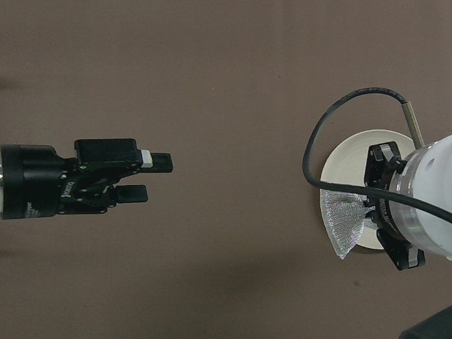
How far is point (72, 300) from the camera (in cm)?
81.7
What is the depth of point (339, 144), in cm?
84.8
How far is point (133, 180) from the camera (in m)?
0.853
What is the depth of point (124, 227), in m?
0.847
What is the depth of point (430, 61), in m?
0.883
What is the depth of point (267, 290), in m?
0.835
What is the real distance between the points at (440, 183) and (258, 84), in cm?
65.7
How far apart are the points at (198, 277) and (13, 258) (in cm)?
35.4
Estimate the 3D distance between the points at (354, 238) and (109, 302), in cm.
54.8
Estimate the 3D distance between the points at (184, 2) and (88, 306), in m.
0.618
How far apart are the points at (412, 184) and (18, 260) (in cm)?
80.7
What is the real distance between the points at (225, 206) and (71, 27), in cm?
47.5
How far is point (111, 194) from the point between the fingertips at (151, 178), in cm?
5.5
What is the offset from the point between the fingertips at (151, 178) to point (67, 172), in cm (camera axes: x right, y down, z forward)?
-5.8, -0.8, -9.3
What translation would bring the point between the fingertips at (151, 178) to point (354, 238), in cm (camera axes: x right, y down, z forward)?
24.0, 6.6, -3.6
